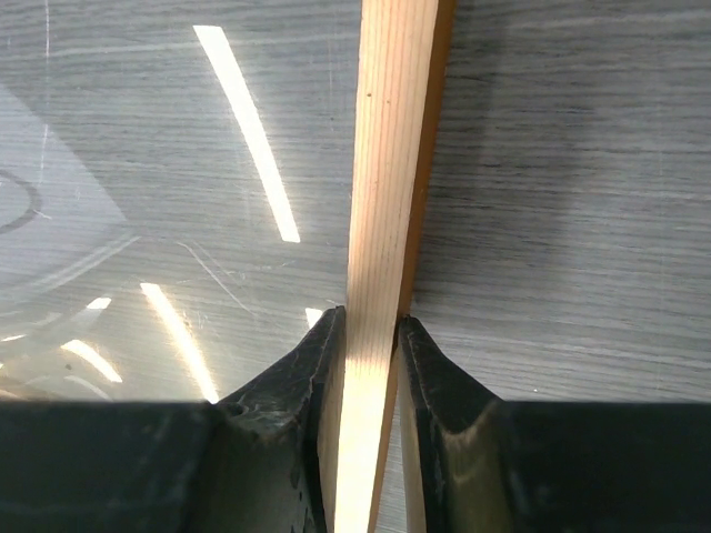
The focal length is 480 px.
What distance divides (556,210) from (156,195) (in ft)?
0.423

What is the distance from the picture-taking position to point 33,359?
0.267 meters

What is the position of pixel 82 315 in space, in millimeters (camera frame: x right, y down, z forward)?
(-124, 23, 225)

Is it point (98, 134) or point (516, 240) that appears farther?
point (98, 134)

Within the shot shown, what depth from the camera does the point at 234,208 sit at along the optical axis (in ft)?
0.521

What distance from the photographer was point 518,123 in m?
0.113

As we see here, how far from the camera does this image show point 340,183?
0.140 meters

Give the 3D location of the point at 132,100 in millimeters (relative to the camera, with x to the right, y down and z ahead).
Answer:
(-67, -50, 149)

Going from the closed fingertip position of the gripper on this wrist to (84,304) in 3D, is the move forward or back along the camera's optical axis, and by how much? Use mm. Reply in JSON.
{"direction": "forward", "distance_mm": 70}

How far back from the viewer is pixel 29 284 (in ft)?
0.741

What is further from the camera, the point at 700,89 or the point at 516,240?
the point at 516,240

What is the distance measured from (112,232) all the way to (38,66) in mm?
59

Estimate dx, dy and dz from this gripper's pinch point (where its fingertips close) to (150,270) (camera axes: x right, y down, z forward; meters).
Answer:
(-0.085, -0.016, 0.042)

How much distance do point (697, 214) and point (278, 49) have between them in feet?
0.365

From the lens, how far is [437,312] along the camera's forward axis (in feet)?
0.502

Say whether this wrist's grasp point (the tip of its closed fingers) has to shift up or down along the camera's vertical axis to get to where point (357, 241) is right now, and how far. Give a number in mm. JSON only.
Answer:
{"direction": "up", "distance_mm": 24}

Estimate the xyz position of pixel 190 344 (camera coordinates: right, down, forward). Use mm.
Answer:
(-70, 34, 209)

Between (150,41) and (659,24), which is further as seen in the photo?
(150,41)

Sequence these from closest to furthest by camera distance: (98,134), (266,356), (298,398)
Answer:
(298,398) → (98,134) → (266,356)

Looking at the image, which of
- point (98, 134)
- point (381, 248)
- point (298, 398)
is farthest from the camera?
point (98, 134)

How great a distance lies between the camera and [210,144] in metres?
0.148

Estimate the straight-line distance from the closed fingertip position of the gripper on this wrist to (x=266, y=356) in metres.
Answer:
0.065

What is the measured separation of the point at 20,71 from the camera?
0.519 feet

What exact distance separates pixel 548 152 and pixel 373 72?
0.156 feet

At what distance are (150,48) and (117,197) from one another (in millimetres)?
59

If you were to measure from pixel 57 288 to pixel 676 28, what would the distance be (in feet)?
0.793

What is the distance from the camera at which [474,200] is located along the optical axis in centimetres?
12.8
